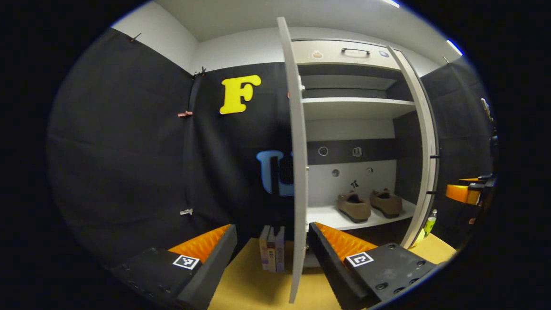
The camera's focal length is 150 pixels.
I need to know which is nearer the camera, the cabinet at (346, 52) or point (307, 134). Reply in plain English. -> Between the cabinet at (346, 52) and point (307, 134), the one that comes first in depth is the cabinet at (346, 52).
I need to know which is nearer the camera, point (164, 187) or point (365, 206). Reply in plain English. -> Between point (164, 187) and point (365, 206), the one that comes first in depth is point (365, 206).
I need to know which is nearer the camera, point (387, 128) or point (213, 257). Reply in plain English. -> Between point (387, 128) and point (213, 257), the one that comes first in depth is point (213, 257).
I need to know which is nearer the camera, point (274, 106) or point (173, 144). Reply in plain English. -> Between point (274, 106) and point (173, 144), the one that comes first in depth is point (173, 144).
